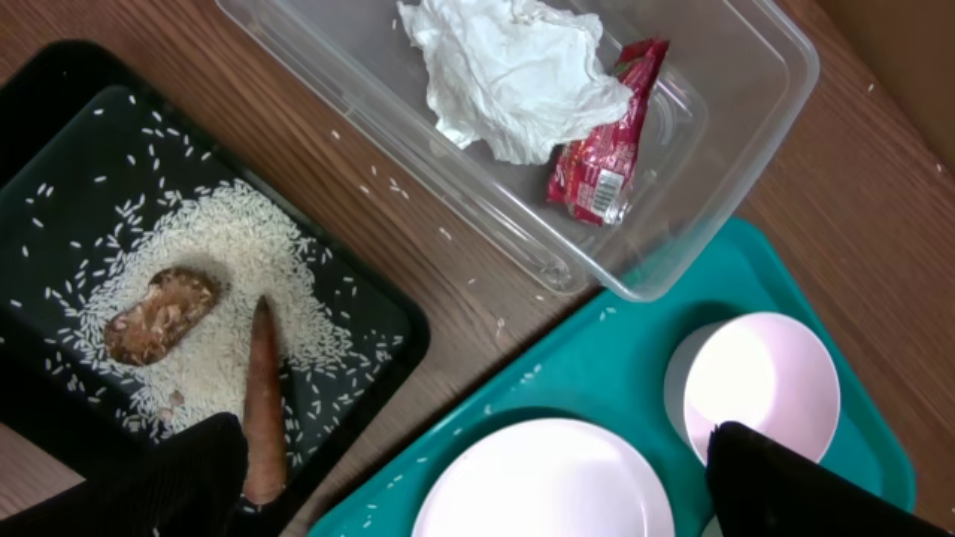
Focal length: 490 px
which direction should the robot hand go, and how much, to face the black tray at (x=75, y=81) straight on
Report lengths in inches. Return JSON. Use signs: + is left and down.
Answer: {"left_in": 10, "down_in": -2}
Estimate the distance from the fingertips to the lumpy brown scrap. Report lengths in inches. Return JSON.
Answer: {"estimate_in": 11}
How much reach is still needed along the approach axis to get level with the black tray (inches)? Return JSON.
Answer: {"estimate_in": 9}
